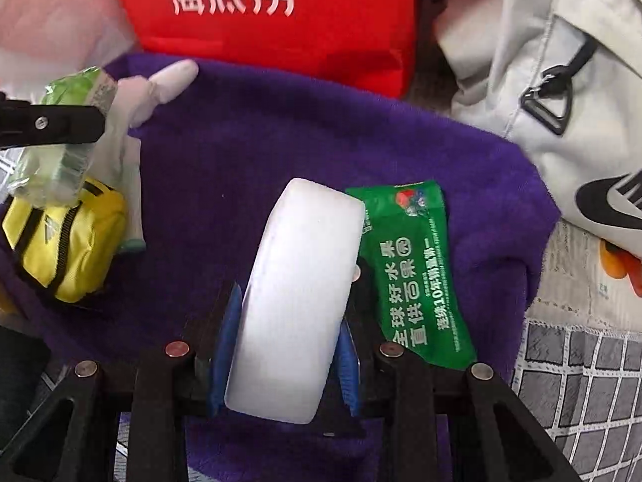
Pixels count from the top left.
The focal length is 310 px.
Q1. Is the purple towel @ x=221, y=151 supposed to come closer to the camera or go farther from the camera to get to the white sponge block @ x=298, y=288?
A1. Closer

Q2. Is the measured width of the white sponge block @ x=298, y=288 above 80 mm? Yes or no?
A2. No

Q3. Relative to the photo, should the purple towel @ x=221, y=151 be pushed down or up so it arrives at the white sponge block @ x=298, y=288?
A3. Down

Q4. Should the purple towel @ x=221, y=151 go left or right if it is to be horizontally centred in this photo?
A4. Right

